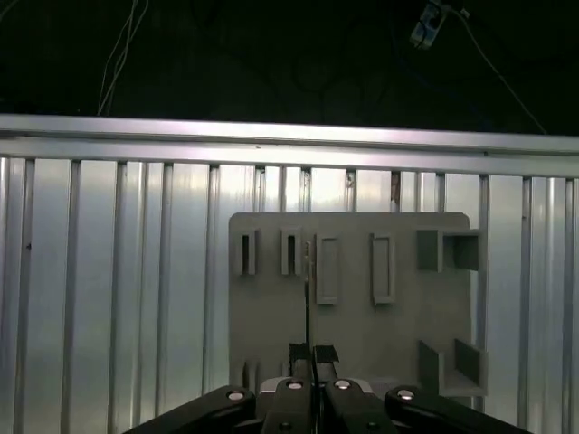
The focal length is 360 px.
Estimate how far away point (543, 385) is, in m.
0.314
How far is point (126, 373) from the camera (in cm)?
30.6
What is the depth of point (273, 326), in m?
0.302
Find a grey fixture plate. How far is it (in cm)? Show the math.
Pixel: (391, 312)
Endpoints: (230, 304), (469, 304)
Apparent span = 469 - 230 = 239 px
Physical span ≈ 20.6 cm
Depth = focal length * physical span / apparent span = 360 * 20.6 / 239 = 31.0 cm
